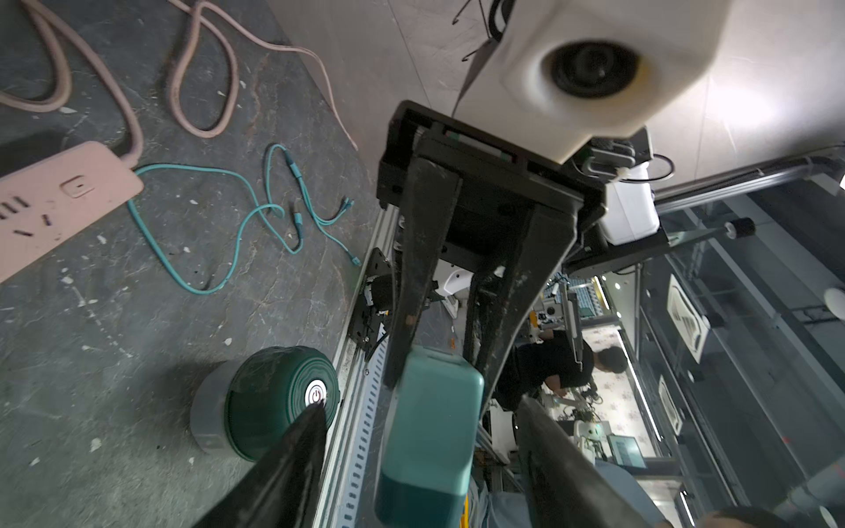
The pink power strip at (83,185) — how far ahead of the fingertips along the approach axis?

5.9 in.

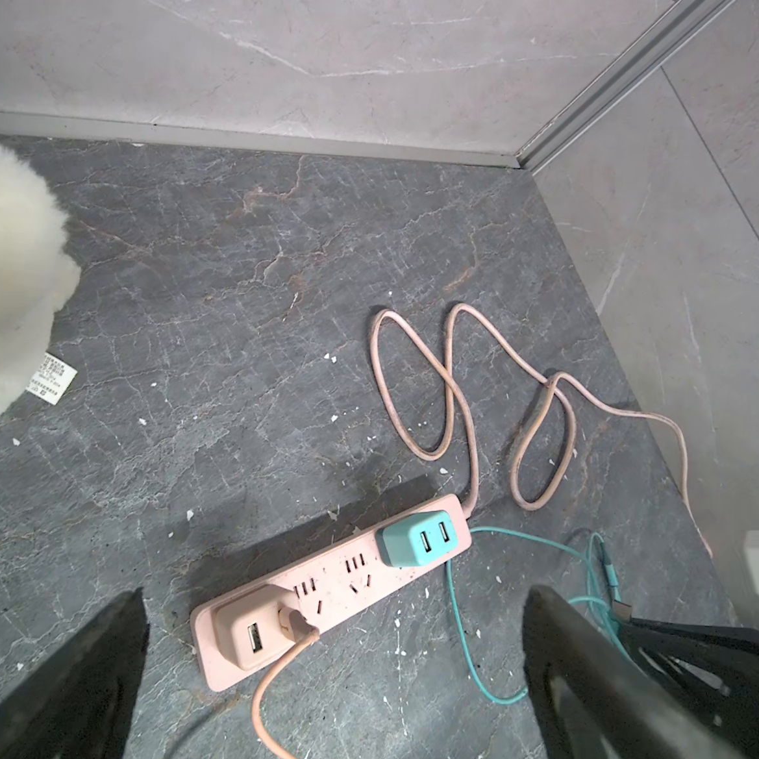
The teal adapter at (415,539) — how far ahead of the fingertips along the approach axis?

6.0 in.

